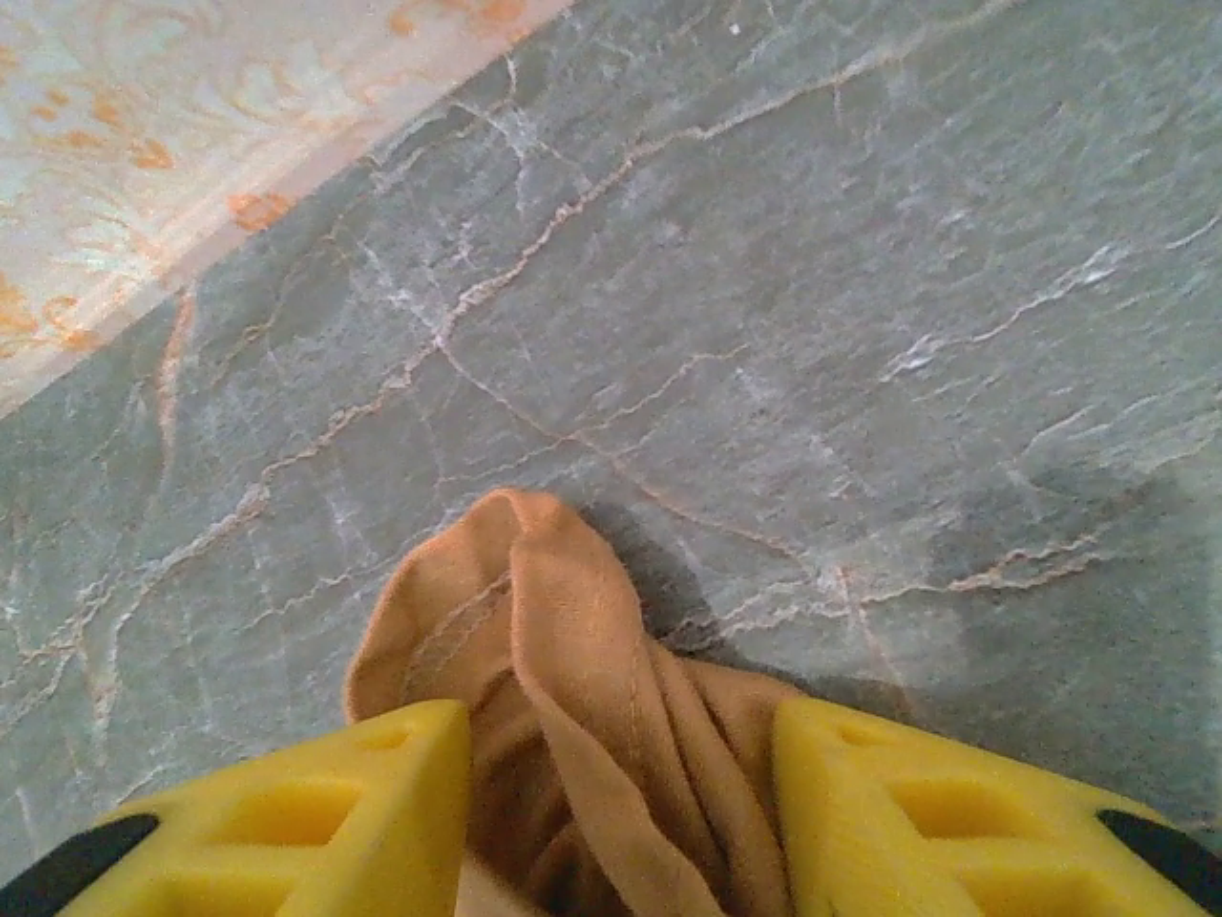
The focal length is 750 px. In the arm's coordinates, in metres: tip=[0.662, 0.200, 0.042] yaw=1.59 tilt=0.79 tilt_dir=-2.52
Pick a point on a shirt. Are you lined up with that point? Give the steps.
Shirt: pixel (554, 631)
Where the gripper would land if lowered straight down: (621, 733)
Offset right in the picture ≈ -0.010 m
Offset up in the picture ≈ 0.012 m
Picture right, in the arm's axes = (cos(yaw), sin(yaw)) = (cos(1.59), sin(1.59)) = (-0.019, 1.000)
Picture up, in the arm's axes = (-sin(yaw), cos(yaw)) = (-1.000, -0.019)
Move = offset right * picture right + offset up * picture up = -0.010 * (-0.019, 1.000) + 0.012 * (-1.000, -0.019) = (-0.012, -0.010) m
Target = tip + move = (0.662, 0.200) + (-0.012, -0.010) = (0.650, 0.190) m
Length of the move = sqrt((-0.012)^2 + (-0.010)^2) = 0.016 m
Lined up (within 0.02 m)? 0.016 < 0.02, so yes
